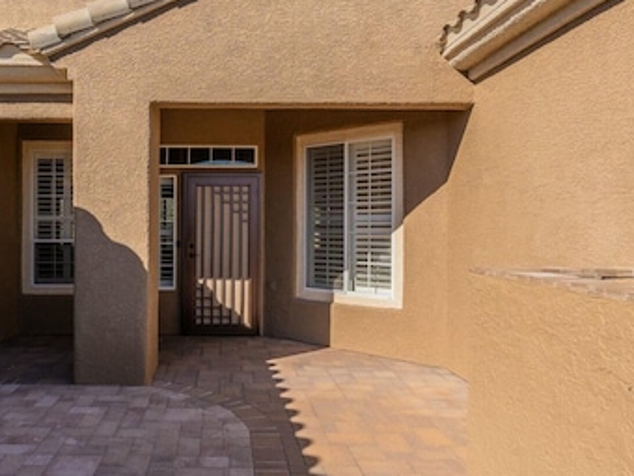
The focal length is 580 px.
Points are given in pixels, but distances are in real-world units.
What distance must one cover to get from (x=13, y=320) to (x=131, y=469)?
6.39 meters

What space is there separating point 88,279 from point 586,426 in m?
5.49

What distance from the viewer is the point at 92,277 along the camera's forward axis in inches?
271

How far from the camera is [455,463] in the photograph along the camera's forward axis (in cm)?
540

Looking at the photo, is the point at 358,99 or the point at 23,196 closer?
the point at 358,99

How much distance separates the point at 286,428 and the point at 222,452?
0.90 metres

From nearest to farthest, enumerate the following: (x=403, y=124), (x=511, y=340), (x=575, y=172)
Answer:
(x=511, y=340), (x=575, y=172), (x=403, y=124)

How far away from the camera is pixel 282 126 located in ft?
33.2

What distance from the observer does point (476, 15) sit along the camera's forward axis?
6.60 metres

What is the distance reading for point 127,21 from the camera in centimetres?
681

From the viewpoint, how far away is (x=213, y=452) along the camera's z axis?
523 centimetres

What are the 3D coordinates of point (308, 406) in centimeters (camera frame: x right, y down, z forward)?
(-13, 192, 674)

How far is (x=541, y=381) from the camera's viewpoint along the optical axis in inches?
158

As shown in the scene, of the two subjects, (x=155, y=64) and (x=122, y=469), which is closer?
(x=122, y=469)

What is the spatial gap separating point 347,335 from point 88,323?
4.19 metres

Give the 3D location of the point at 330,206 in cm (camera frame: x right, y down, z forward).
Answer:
(19, -53, 977)

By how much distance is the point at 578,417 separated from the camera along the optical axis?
3.64 m

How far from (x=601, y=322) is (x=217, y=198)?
308 inches

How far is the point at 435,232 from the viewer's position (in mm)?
8613

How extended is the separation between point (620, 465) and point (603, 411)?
0.27 metres

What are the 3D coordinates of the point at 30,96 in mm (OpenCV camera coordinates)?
(-3963, -1968, 7480)

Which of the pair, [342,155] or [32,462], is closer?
[32,462]

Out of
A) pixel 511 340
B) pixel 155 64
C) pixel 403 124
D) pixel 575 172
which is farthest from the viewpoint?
pixel 403 124
